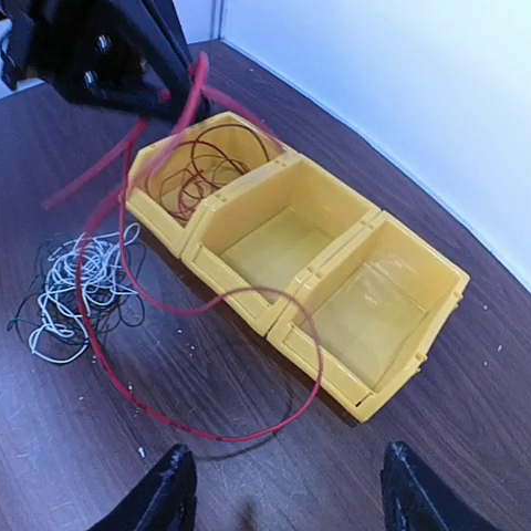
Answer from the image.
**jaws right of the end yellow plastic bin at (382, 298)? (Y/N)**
N

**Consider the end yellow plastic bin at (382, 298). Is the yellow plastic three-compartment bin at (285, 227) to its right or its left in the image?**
left

